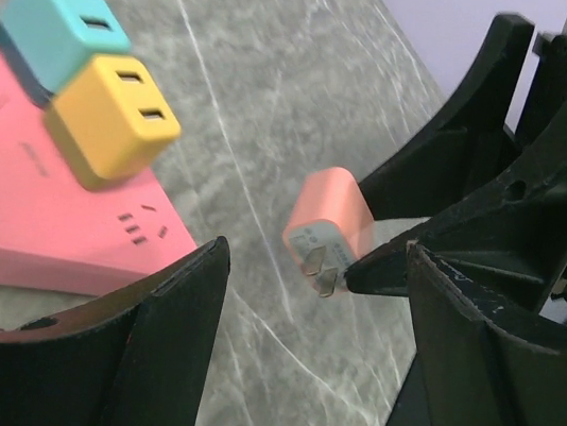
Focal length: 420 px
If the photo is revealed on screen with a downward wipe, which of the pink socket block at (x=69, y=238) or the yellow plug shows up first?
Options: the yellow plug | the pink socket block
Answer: the yellow plug
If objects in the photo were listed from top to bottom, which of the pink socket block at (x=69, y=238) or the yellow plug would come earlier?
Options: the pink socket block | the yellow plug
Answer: the yellow plug
